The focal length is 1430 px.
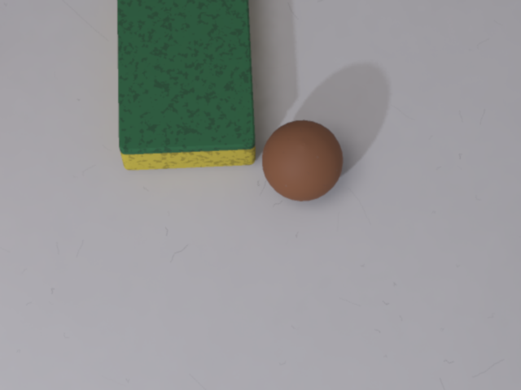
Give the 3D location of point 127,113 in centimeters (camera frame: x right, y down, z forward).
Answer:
(-6.5, -4.0, 70.2)

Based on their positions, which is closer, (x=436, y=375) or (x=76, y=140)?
(x=436, y=375)

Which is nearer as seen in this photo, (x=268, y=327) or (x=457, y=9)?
(x=268, y=327)

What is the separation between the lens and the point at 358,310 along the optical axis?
695 mm

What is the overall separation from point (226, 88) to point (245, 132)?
25 mm

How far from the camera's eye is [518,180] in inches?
28.30

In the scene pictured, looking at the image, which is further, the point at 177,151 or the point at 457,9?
the point at 457,9

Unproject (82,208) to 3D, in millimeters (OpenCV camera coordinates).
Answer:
(-89, 7, 714)

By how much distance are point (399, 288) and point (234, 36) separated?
15.0 centimetres

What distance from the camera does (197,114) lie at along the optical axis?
0.702 metres

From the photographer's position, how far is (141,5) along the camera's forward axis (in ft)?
2.374

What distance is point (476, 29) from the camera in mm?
749

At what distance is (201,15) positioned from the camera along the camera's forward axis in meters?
0.721

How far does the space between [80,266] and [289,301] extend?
0.104 metres

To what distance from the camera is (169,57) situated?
2.340 feet

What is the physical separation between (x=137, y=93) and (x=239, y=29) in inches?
2.40

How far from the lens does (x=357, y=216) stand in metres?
0.712
